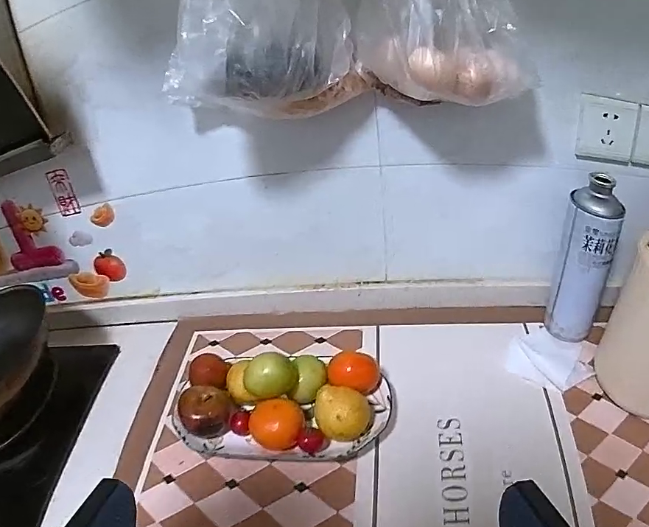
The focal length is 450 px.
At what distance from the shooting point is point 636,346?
17.67 inches

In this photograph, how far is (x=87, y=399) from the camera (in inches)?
23.72

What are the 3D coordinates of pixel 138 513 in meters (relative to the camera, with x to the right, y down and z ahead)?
(-0.222, 0.284, 0.442)

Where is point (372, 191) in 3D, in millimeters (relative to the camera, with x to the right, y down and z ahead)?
(63, -97, 602)

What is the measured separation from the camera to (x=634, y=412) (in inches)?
18.40

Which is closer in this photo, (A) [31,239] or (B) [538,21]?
(B) [538,21]

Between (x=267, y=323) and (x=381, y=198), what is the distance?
0.262 meters

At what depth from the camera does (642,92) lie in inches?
18.30

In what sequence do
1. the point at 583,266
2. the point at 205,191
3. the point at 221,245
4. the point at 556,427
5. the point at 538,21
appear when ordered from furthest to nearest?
the point at 221,245 → the point at 205,191 → the point at 583,266 → the point at 556,427 → the point at 538,21

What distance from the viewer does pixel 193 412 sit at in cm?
49.2

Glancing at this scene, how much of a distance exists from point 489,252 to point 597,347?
21.6 centimetres

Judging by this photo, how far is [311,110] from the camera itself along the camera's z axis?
0.500 metres

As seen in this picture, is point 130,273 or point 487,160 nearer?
point 487,160

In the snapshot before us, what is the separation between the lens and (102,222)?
2.136 ft

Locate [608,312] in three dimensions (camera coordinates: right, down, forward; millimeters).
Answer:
(461, 59, 637)

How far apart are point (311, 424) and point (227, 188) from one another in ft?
1.089

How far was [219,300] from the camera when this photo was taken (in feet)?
2.345

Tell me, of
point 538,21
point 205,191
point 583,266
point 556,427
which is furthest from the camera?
point 205,191

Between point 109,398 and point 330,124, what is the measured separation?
0.496m

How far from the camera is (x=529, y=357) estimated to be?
0.566 metres

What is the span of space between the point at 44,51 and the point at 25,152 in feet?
0.491

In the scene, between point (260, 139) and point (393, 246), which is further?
point (393, 246)

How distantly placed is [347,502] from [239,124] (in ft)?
1.537
